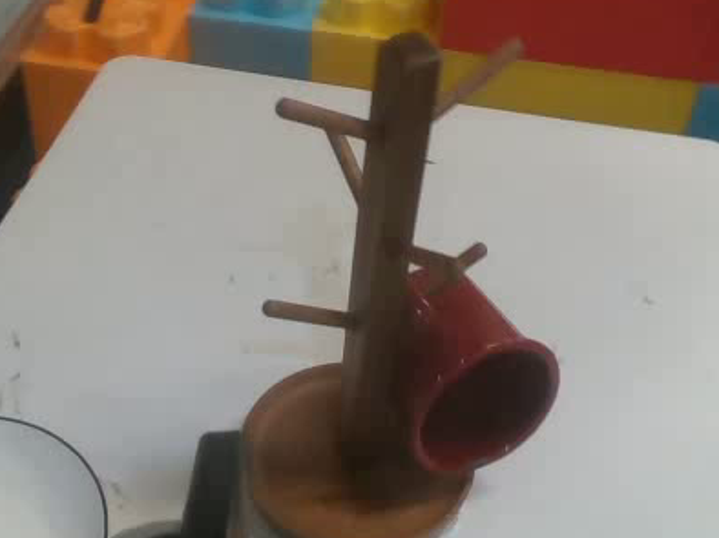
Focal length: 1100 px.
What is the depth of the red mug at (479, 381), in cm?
66.0
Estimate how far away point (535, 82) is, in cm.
127.8
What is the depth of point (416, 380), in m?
0.620
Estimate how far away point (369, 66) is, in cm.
130.3
